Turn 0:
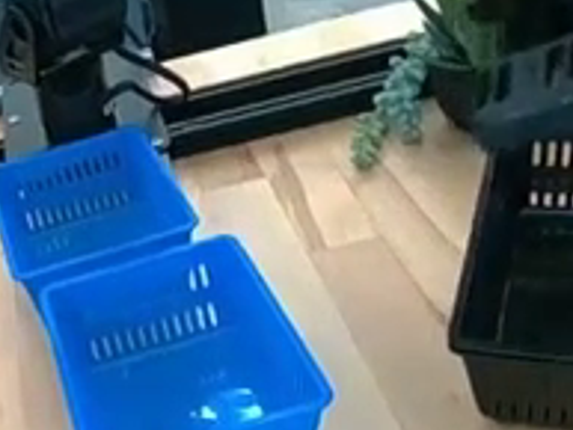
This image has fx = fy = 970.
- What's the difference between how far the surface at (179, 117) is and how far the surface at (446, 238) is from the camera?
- ~16.3 centimetres
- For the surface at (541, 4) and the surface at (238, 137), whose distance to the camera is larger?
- the surface at (238, 137)
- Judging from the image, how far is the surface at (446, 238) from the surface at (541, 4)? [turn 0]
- ~19.8 centimetres
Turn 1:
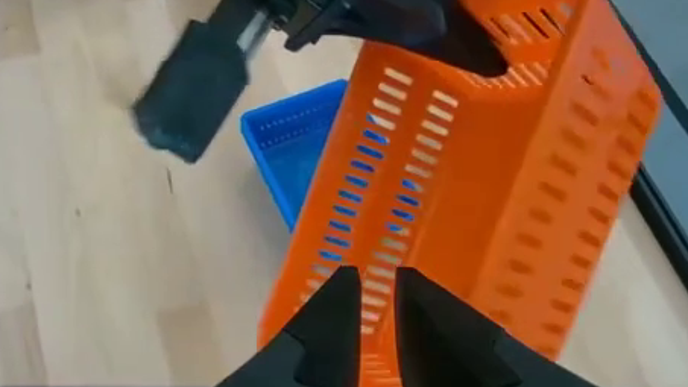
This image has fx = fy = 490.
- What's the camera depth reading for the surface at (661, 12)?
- ~199.6 centimetres
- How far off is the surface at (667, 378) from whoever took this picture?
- ~49.5 centimetres
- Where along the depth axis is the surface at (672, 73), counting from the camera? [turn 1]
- ~186.5 centimetres
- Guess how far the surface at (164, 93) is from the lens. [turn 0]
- ~79.6 centimetres
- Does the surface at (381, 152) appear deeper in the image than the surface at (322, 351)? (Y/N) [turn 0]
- Y
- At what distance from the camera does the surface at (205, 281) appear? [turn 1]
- ~45.4 centimetres
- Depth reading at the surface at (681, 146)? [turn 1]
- ~173.1 centimetres
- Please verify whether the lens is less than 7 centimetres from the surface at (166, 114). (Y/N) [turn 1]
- N
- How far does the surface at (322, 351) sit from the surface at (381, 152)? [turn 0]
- ~22.1 centimetres
